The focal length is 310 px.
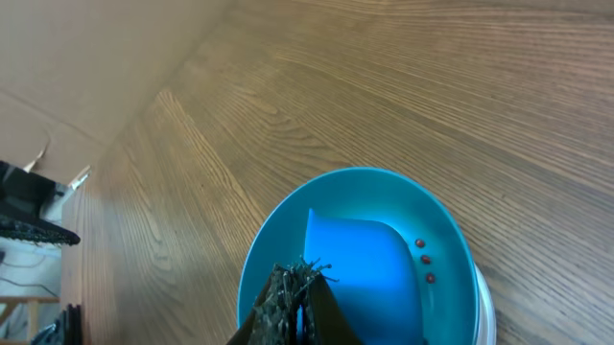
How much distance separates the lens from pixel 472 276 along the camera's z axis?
0.157 m

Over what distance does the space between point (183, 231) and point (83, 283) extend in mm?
276

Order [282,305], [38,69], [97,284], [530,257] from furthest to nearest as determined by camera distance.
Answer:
1. [38,69]
2. [97,284]
3. [530,257]
4. [282,305]

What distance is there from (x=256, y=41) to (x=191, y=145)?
0.839 ft

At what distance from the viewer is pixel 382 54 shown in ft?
1.394

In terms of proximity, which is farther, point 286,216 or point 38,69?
point 38,69

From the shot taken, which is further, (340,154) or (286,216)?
(340,154)

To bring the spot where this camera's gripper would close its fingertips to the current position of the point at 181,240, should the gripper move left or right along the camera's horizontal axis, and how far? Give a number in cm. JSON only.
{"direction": "left", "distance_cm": 18.8}

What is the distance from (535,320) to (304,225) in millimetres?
181

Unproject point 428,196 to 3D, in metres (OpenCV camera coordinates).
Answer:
(0.076, 0.016, 0.191)

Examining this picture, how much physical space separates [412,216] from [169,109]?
2.179 feet

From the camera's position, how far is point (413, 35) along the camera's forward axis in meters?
0.408

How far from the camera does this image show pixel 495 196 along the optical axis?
266mm

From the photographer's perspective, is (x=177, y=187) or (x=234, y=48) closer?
(x=177, y=187)

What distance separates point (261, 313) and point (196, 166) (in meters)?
0.524

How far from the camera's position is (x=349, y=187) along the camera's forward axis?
9.85 inches

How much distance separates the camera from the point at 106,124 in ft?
2.666

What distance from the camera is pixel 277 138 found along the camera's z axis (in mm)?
464

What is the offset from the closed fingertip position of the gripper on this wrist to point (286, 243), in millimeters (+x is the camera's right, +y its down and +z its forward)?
(-15, 28, 175)

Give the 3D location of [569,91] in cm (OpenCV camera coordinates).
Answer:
(23.4, -7.0, 27.2)

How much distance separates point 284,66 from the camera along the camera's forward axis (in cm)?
54.5

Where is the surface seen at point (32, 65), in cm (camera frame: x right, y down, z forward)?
(-59.5, -23.0, 67.4)

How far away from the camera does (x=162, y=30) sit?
758mm

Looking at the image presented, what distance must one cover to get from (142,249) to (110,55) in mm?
495

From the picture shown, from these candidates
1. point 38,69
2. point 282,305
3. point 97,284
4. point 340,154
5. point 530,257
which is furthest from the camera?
point 38,69

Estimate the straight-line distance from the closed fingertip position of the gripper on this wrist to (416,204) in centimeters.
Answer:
14.8

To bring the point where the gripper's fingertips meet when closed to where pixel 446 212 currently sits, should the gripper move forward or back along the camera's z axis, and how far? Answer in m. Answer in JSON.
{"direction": "forward", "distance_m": 0.083}
